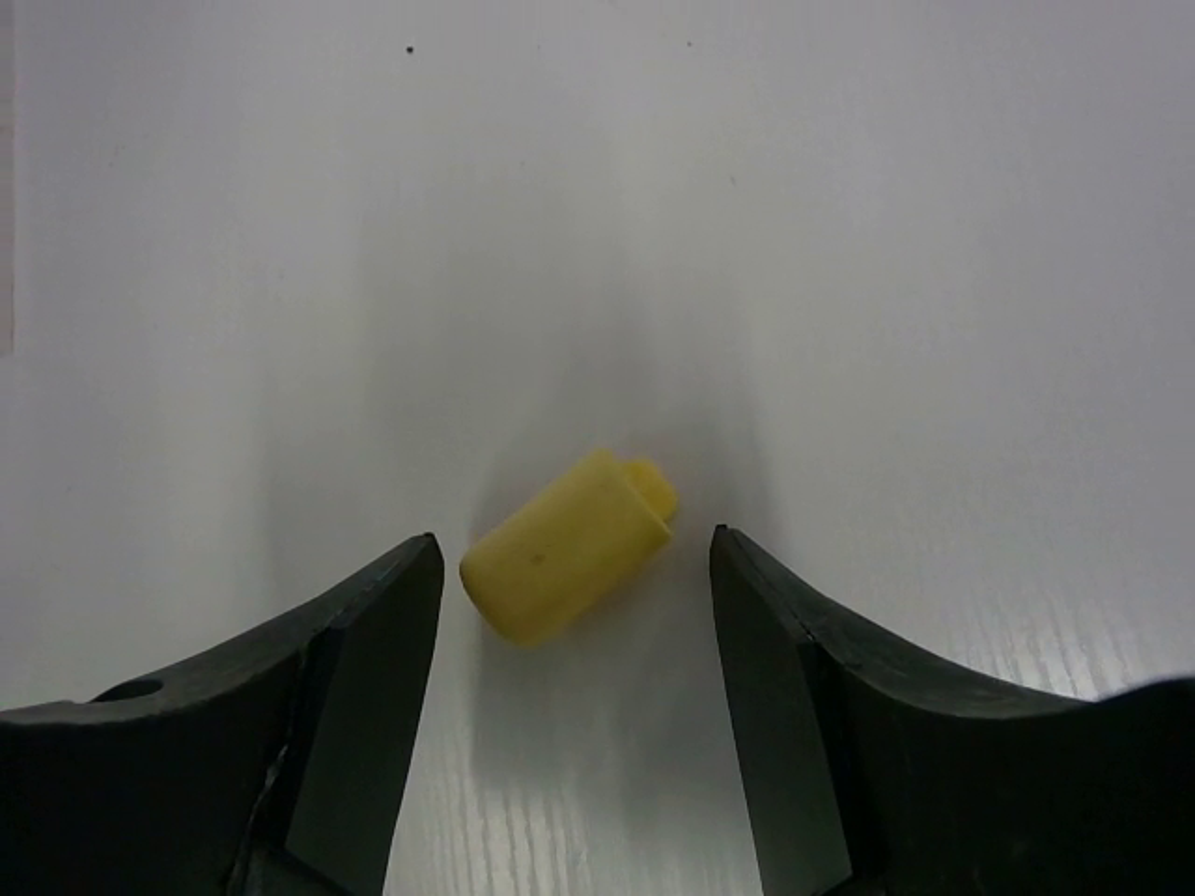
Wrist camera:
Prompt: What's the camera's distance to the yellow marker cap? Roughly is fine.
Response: Around 14 centimeters

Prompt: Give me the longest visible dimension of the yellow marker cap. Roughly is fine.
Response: Around 4 centimeters

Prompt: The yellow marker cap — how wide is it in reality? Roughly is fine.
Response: Around 2 centimeters

